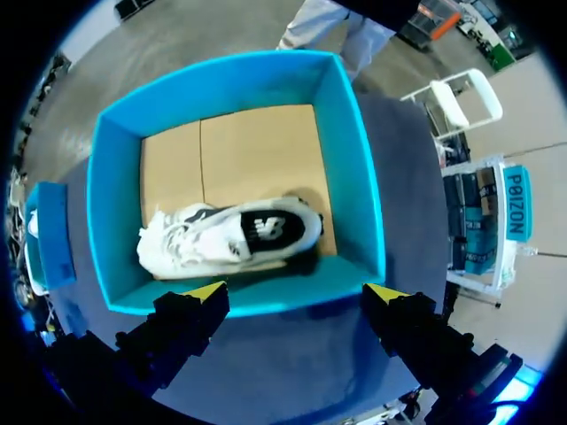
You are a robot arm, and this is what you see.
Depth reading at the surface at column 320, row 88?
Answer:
Around 0.245 m.
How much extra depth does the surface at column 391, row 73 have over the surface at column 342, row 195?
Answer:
0.898 m more distance.
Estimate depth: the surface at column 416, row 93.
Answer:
Estimated at 1.011 m.
